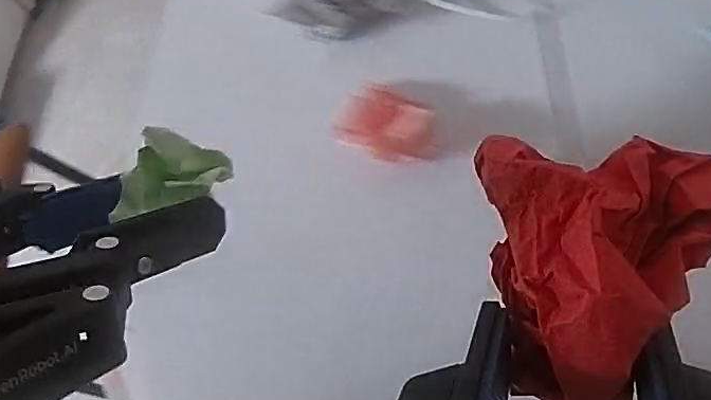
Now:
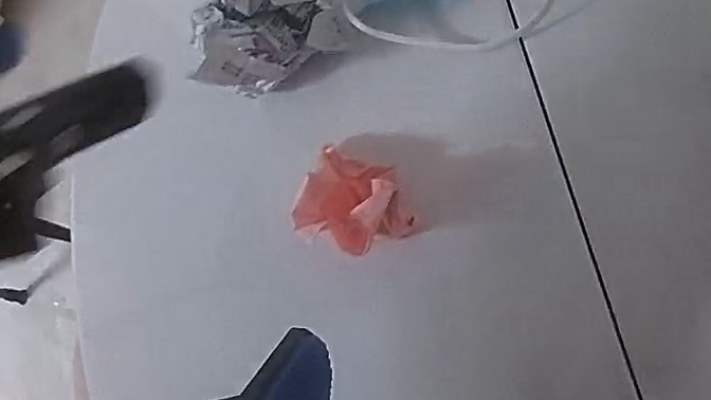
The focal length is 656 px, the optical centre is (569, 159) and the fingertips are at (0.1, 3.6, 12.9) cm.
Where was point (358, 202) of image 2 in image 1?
[392, 122]
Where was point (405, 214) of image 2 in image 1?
[432, 141]
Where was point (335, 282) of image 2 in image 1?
[364, 181]
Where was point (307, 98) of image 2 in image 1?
[363, 46]
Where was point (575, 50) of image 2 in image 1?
[589, 27]
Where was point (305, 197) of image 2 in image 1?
[347, 114]
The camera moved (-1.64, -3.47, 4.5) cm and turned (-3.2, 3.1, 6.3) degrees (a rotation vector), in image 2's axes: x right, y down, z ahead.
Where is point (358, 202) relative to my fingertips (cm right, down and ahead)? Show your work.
Same point in image 1: (392, 122)
Lens distortion: small
Corrected for the turn = (392, 122) rotated by (3.2, -3.1, -6.3) degrees = (347, 106)
Disparity in y = 106 − 202 = -96 px
Pixels from centre = 106 − 159 = -53 px
Depth = (focal length × move down − pixels from centre × move ahead) ÷ disparity = (656 × (-3.47) − (-53) × 4.5) ÷ (-96) = (-2276.32 − (-238.5)) ÷ (-96) = -2037.82 ÷ (-96) = 21.2 cm
Right of the camera ≈ -7.1 cm
Down from the camera ≈ 1.5 cm
Offset = (right, down, depth) − fingertips = (-7.1, 1.5, 21.2) − (0.1, 3.6, 12.9) = (-7.2, -2.1, 8.3) cm
Is that point where the fingertips would close? no
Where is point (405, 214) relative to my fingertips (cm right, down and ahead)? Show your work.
Same point in image 1: (432, 141)
Lens distortion: small
Corrected for the turn = (432, 141) rotated by (3.2, -3.1, -6.3) degrees = (391, 121)
Disparity in y = 121 − 214 = -93 px
Pixels from centre = 121 − 159 = -38 px
Depth = (focal length × move down − pixels from centre × move ahead) ÷ disparity = (656 × (-3.47) − (-38) × 4.5) ÷ (-93) = (-2276.32 − (-171)) ÷ (-93) = -2105.32 ÷ (-93) = 22.6 cm
Right of the camera ≈ -5.8 cm
Down from the camera ≈ 2.0 cm
Offset = (right, down, depth) − fingertips = (-5.8, 2.0, 22.6) − (0.1, 3.6, 12.9) = (-5.9, -1.6, 9.7) cm
Is that point where the fingertips would close? no
